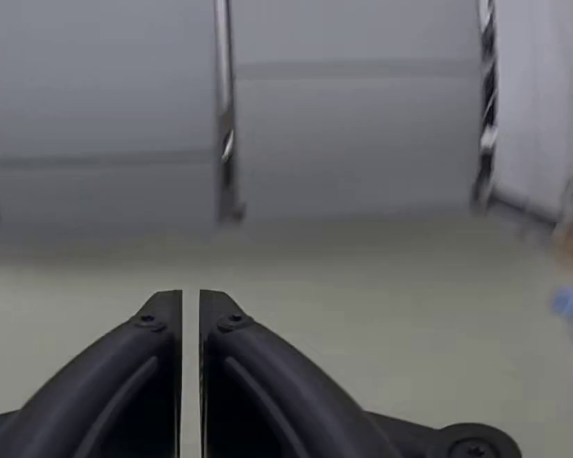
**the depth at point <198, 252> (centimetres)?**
97.4

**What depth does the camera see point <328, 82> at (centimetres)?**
147.3

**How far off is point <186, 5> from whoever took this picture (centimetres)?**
124.4

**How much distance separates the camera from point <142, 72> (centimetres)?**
129.8

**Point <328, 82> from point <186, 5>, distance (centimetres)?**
62.3

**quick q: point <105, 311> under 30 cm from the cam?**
Nope.

